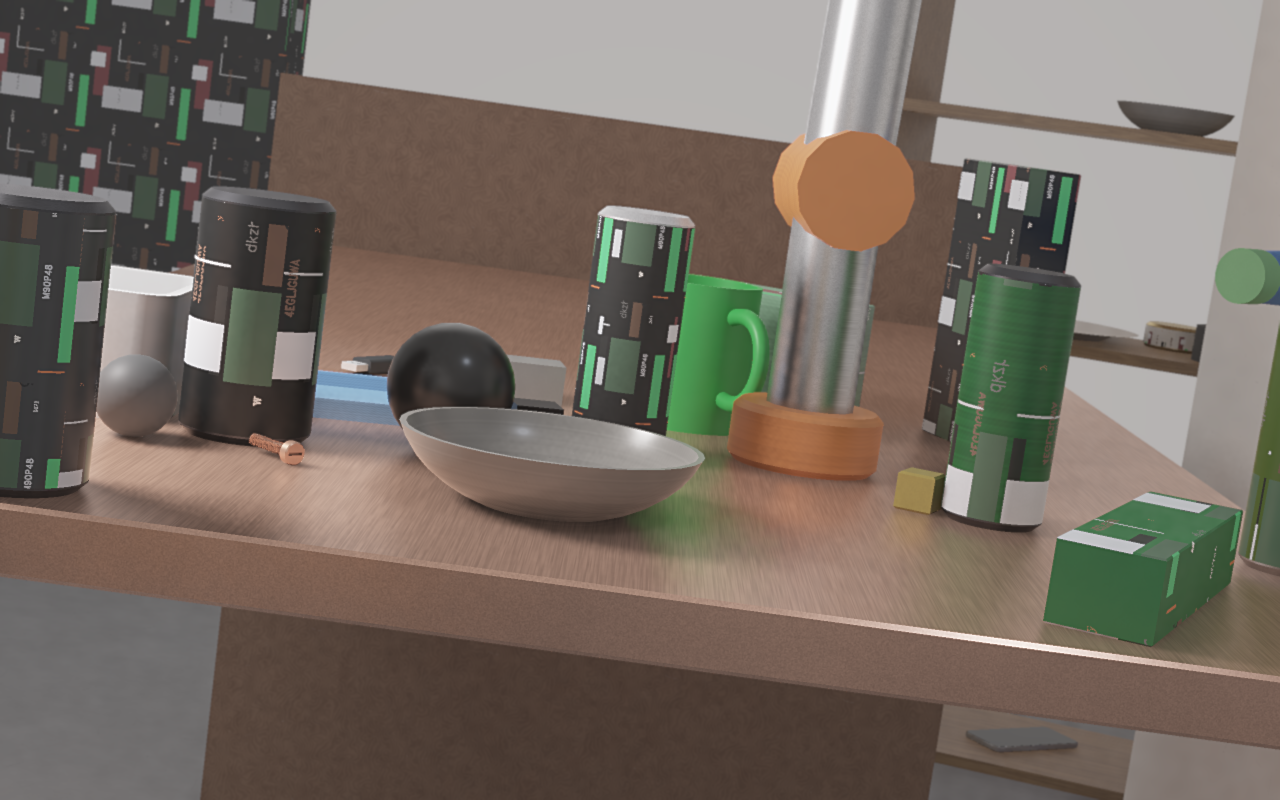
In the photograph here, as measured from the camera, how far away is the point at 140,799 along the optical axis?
7.815ft

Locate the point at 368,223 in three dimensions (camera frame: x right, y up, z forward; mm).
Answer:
(-288, 187, 2223)

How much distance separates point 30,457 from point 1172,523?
1.634ft

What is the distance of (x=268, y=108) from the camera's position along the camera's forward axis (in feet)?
11.536

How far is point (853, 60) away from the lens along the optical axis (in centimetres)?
114.9

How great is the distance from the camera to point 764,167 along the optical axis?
2211mm

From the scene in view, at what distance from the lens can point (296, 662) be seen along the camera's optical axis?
229.0cm

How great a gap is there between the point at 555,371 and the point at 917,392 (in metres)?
0.430

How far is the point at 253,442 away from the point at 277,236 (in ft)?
0.329

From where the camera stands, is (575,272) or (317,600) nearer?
(317,600)

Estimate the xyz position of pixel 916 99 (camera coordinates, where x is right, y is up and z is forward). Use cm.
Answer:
(37.8, 41.1, 287.1)

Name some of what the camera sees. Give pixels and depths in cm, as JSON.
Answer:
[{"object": "can", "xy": [633, 317], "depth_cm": 112.2}]

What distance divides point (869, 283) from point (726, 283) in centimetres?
16.2

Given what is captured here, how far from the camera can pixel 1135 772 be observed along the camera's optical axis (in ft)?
7.506

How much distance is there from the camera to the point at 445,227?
2.223 meters

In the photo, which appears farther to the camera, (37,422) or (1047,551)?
(1047,551)

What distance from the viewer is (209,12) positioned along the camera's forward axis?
3.495 meters

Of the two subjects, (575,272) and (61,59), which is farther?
(61,59)
